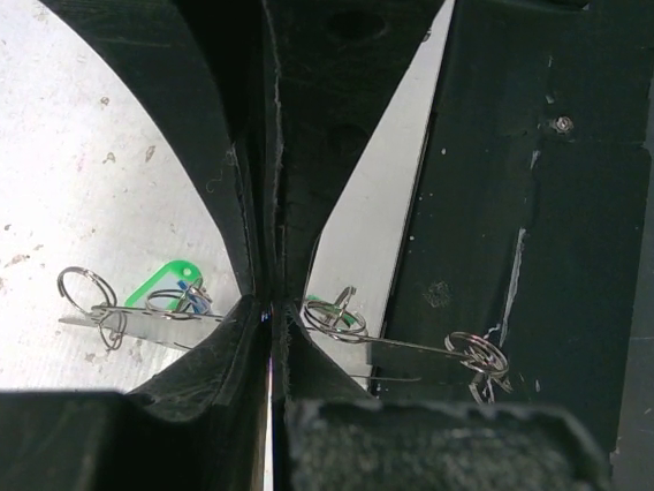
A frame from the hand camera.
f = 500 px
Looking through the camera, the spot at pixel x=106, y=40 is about 7.6 cm away.
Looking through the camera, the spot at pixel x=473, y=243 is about 29.6 cm away.
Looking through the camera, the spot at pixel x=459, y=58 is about 32.1 cm away.
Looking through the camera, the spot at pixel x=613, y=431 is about 28.1 cm away.
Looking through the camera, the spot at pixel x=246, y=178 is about 10.8 cm away.
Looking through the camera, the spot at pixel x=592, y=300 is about 29.5 cm away.
